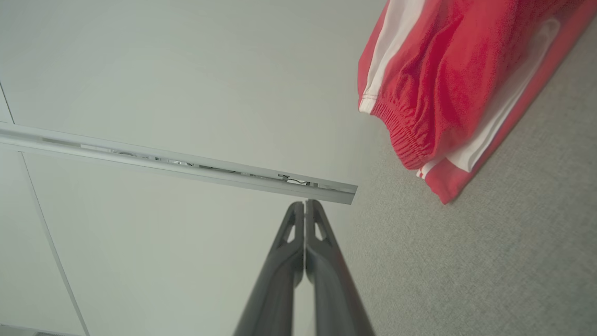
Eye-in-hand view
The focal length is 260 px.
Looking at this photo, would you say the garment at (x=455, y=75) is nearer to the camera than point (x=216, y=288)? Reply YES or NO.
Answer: YES
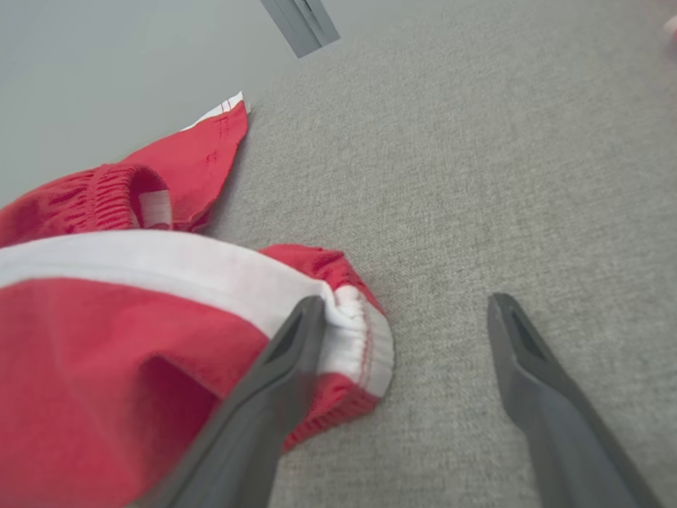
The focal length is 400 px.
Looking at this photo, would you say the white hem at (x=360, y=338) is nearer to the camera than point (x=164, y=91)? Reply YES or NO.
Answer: YES
